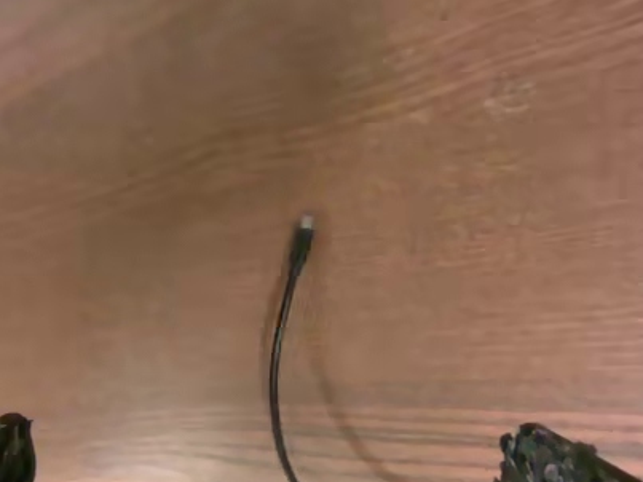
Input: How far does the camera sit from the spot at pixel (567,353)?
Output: about 224 mm
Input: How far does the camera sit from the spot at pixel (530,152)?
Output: about 227 mm
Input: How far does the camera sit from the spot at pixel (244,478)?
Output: about 294 mm
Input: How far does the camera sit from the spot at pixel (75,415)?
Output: about 354 mm
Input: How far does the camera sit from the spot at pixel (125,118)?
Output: about 321 mm
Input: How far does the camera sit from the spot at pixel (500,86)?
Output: about 231 mm
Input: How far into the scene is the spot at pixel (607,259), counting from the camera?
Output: about 217 mm
